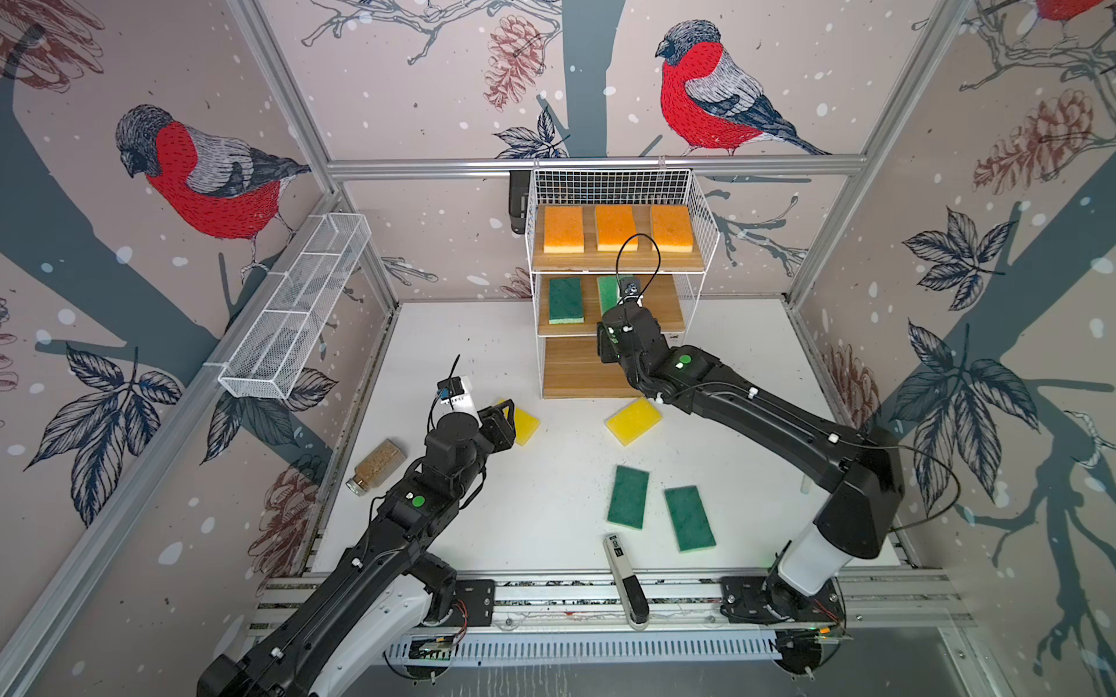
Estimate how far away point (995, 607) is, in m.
0.682
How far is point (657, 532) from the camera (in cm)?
82.8
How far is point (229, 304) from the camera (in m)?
0.708
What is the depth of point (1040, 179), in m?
0.590
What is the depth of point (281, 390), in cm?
65.1
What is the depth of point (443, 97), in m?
0.867
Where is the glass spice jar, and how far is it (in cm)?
(383, 460), 87.8 cm
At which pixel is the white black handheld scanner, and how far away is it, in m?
(636, 607), 0.692 m
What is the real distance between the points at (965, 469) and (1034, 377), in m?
0.191
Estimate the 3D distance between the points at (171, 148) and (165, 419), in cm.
38.8
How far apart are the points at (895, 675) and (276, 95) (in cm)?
150.0
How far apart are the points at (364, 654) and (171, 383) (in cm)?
46.3
